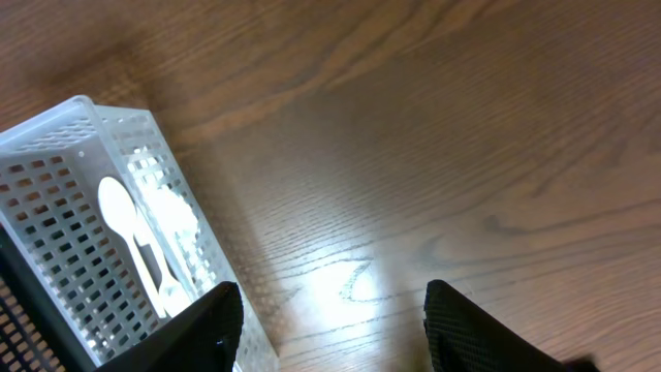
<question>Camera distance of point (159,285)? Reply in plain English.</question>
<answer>I'd estimate 0.37 m.</answer>
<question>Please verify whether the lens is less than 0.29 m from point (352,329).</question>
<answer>No.</answer>
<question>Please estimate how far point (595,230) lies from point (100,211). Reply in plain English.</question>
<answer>Approximately 0.51 m.</answer>
